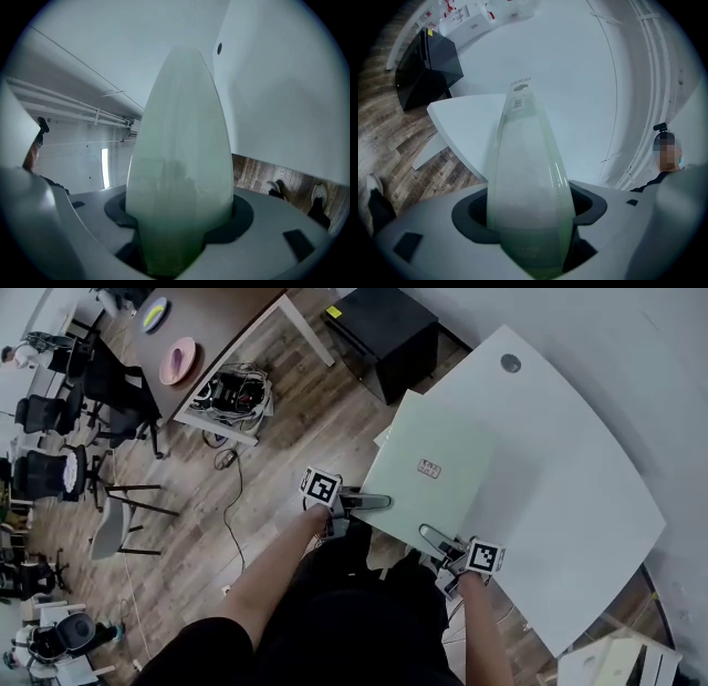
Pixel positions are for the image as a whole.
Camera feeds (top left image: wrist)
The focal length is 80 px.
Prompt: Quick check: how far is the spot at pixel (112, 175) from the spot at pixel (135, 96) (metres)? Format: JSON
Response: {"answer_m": 3.057}

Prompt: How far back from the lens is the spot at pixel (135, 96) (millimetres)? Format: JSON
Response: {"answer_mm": 1480}

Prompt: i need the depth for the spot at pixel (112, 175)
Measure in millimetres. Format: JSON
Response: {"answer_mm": 2629}

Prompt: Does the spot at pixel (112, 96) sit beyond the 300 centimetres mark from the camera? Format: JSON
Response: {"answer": false}

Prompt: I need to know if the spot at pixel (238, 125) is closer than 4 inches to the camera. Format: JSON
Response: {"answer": false}

